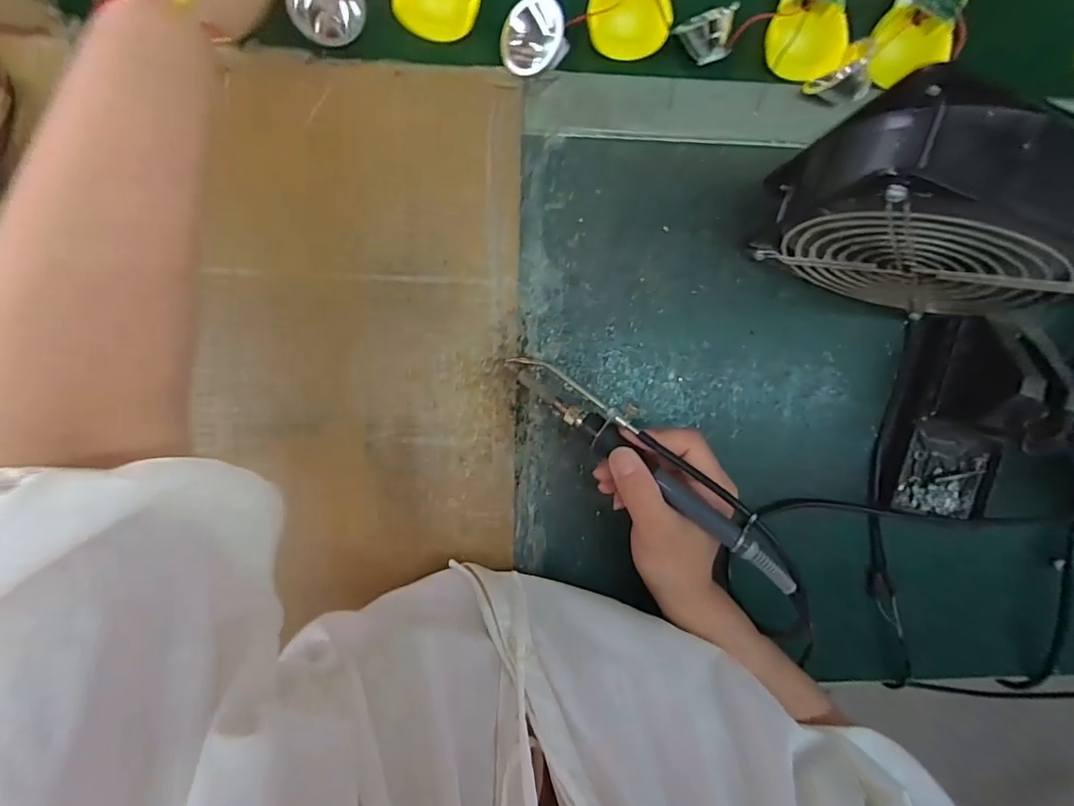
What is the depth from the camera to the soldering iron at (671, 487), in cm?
29.7
